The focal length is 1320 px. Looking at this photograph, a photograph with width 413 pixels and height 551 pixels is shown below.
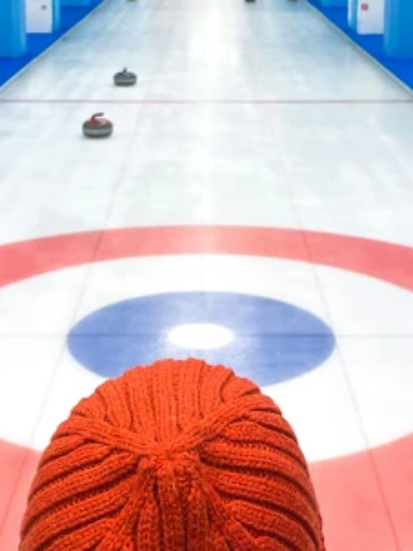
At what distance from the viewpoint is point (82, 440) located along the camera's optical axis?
118 centimetres

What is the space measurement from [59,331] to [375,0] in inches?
673

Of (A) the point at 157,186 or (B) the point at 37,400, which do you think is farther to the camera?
(A) the point at 157,186

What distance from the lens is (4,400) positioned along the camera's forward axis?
5655 millimetres

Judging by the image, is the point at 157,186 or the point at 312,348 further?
the point at 157,186

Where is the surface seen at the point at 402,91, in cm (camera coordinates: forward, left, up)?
(1604, -236, 220)

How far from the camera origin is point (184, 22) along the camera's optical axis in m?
25.9

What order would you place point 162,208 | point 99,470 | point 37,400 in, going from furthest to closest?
point 162,208 → point 37,400 → point 99,470

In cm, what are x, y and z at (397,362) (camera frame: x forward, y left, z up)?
(618, -89, -41)

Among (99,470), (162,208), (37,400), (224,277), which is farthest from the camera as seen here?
(162,208)

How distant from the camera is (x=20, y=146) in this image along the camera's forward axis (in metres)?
12.0

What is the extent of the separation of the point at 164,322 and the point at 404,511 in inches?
95.4

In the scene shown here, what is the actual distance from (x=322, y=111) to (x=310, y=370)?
27.9ft

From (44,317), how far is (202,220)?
245 centimetres

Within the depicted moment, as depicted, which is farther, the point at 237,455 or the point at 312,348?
the point at 312,348

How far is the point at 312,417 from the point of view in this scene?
18.0 feet

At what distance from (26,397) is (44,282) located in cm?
190

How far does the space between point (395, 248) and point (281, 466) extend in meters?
7.24

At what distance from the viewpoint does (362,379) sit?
19.5 feet

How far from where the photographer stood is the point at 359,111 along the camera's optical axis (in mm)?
14266

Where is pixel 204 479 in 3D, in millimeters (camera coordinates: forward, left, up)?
(1135, 2, -176)

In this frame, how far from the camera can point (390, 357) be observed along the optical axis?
20.5 ft

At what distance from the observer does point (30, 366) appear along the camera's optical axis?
609 cm
